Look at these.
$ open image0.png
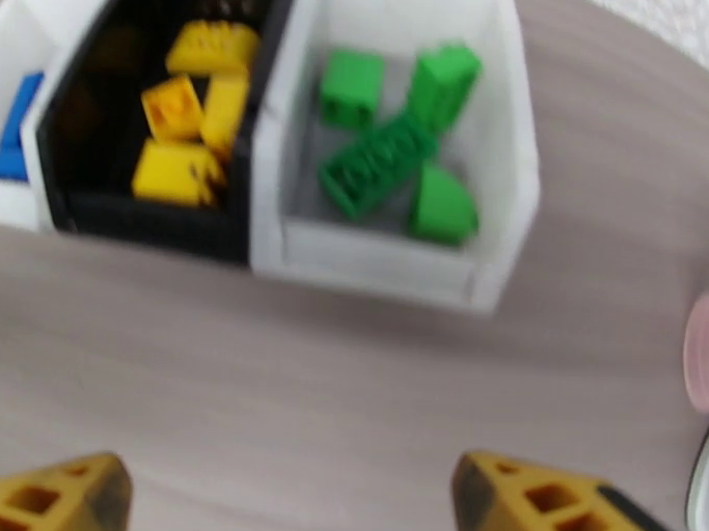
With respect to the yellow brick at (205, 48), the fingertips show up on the right side of the frame.
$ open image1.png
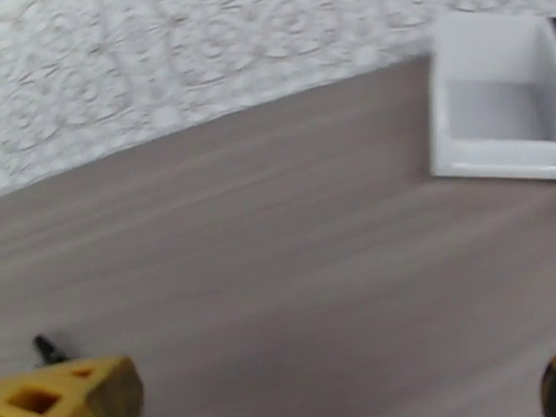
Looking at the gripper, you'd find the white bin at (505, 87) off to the right in this shot.
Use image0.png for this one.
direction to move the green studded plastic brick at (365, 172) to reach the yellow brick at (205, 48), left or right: left
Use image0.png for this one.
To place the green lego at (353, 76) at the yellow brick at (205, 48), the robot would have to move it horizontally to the left in the image.
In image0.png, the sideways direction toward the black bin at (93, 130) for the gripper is left.
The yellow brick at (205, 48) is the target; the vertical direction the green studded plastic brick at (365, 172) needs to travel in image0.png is up.
